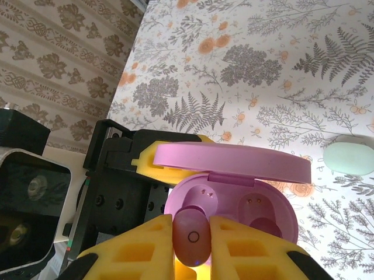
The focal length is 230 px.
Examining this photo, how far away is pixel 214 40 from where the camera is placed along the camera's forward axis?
0.50 metres

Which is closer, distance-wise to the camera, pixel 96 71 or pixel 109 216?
pixel 109 216

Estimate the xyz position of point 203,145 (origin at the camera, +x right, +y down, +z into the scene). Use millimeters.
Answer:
(5, 2, 75)

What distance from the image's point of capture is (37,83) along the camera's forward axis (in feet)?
1.91

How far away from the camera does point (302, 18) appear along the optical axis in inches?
15.67

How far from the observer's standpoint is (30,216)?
90 millimetres

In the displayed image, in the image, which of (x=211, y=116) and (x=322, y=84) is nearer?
(x=322, y=84)

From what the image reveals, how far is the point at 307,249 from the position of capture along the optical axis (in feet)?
1.03

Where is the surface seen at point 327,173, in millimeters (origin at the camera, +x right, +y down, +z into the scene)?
(198, 47, 323)

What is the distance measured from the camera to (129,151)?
0.13 m

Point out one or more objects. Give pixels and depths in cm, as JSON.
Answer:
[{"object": "pink earbud", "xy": [193, 236], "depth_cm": 8.3}]

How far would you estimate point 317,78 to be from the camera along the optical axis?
36.1 centimetres

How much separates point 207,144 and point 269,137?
33.0cm

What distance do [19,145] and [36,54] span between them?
0.60 m

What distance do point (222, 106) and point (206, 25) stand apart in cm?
21.7

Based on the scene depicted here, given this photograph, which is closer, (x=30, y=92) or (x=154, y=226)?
(x=154, y=226)

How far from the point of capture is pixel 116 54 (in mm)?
727

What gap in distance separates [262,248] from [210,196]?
40 millimetres
